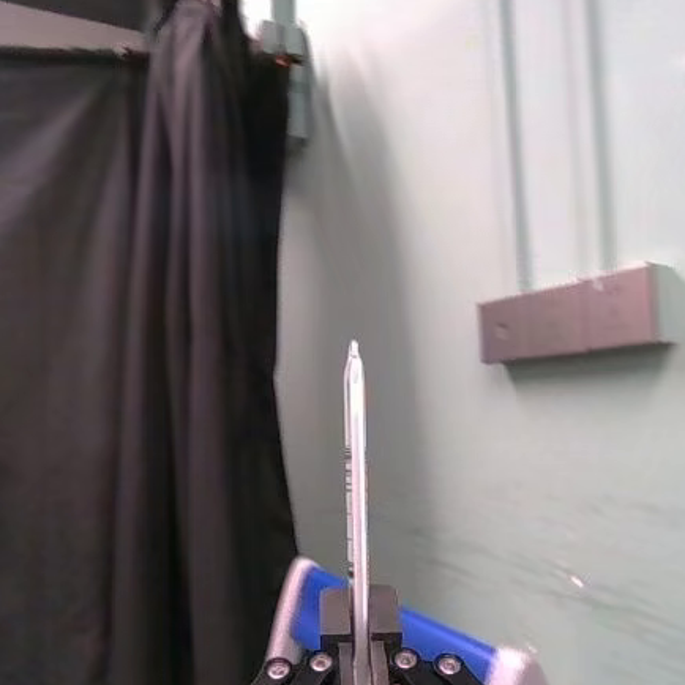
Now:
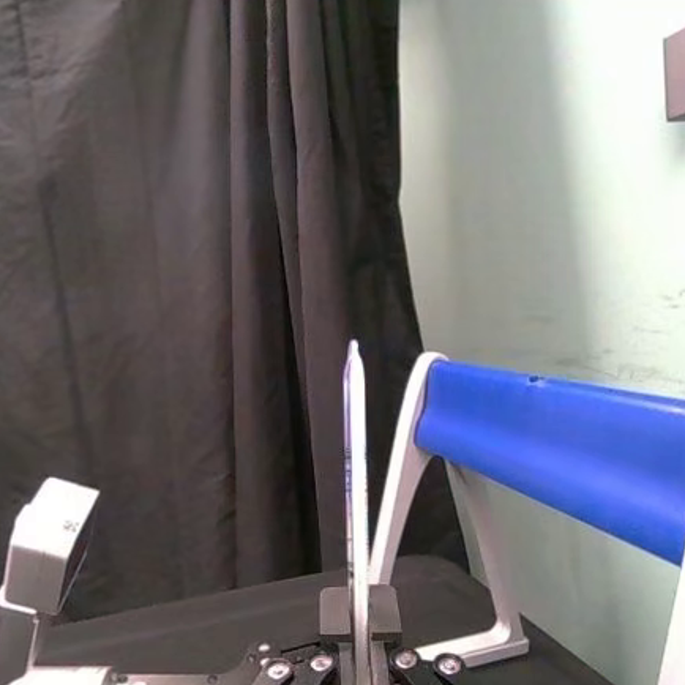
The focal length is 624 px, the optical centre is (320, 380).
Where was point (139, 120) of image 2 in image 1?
[41, 289]
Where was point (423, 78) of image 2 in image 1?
[300, 272]
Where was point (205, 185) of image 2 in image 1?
[101, 354]
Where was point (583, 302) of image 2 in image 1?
[426, 484]
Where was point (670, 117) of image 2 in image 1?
[483, 360]
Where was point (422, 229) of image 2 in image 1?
[294, 397]
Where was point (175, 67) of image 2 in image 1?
[81, 246]
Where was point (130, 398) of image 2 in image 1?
[3, 553]
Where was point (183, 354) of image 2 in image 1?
[65, 510]
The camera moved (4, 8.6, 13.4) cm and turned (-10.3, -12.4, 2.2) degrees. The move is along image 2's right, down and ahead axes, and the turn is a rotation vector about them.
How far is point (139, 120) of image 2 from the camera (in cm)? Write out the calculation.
In image 1: (41, 289)
Lens distortion: small
With the camera's turn undone = (41, 289) rotated by (10.3, 12.4, -2.2) degrees = (178, 189)
Parallax in y = 189 - 120 = 69 px
Pixels from centre = 189 - 380 = -191 px
Depth = (focal length · move down - pixels from centre · move ahead) / parallax = (624 · 8.6 - (-191) · 13.4) / 69 = (5366.4 - (-2559.4)) / 69 = 7925.8 / 69 = 114.9 cm
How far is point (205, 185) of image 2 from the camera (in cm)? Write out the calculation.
In image 1: (101, 354)
Lens distortion: small
With the camera's turn undone = (101, 354) rotated by (10.3, 12.4, -2.2) degrees = (238, 249)
Parallax in y = 249 - 185 = 64 px
Pixels from centre = 249 - 380 = -131 px
Depth = (focal length · move down - pixels from centre · move ahead) / parallax = (624 · 8.6 - (-131) · 13.4) / 64 = (5366.4 - (-1755.4)) / 64 = 7121.8 / 64 = 111.3 cm
